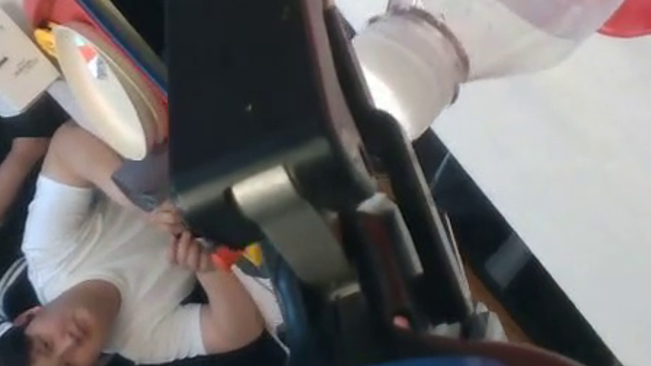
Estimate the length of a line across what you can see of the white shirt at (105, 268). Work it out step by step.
True size ≈ 46.9 cm
Opposite edges: (29, 211), (201, 340)
Apparent size = sqrt((201 - 29)^2 + (340 - 211)^2) = 215 px
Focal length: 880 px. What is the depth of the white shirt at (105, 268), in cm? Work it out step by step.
Depth = focal length * true size / apparent size = 880 * 46.9 / 215 = 192.0 cm
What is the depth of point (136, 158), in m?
1.352
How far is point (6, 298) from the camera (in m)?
2.158
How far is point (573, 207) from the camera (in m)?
0.654
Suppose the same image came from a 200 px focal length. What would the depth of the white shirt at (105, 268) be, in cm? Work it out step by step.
Depth = focal length * true size / apparent size = 200 * 46.9 / 215 = 43.6 cm
